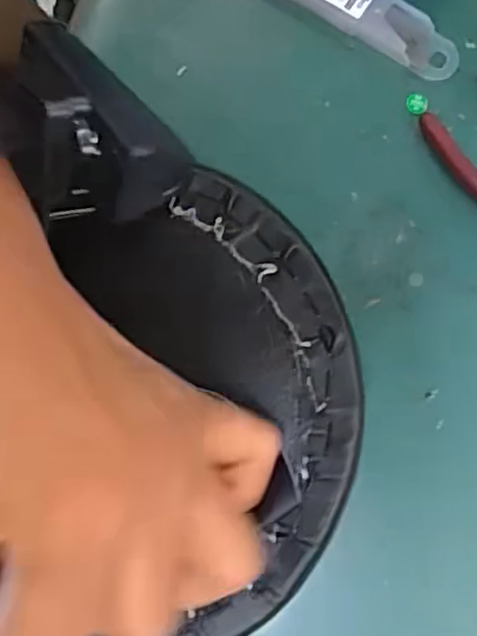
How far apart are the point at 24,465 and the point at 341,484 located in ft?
0.35

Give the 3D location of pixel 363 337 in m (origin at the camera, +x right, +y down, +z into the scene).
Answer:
(0.054, 0.008, 0.278)

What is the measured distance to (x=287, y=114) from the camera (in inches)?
11.58

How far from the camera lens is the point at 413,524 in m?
0.27

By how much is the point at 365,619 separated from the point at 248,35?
0.26 metres

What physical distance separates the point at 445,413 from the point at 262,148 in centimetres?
14.1

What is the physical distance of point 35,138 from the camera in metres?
0.20

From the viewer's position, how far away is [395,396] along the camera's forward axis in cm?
27.3

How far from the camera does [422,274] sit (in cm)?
27.8

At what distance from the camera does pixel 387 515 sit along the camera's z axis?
0.27 m

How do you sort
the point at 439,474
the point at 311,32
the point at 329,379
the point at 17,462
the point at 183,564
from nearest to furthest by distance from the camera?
the point at 17,462, the point at 183,564, the point at 329,379, the point at 439,474, the point at 311,32

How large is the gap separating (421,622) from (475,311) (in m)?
0.12

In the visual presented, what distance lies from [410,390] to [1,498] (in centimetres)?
16.9

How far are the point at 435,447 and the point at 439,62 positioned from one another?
174mm

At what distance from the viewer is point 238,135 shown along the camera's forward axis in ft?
0.97

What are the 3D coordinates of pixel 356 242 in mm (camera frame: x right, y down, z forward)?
(52, -34, 282)

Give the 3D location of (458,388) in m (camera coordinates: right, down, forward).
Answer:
(0.093, 0.029, 0.271)

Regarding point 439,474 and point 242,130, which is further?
point 242,130

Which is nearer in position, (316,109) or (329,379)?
(329,379)

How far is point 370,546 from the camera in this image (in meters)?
0.27

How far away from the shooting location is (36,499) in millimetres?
158

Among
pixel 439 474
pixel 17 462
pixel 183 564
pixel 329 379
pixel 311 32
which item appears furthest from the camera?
pixel 311 32

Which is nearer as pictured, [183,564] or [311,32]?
[183,564]
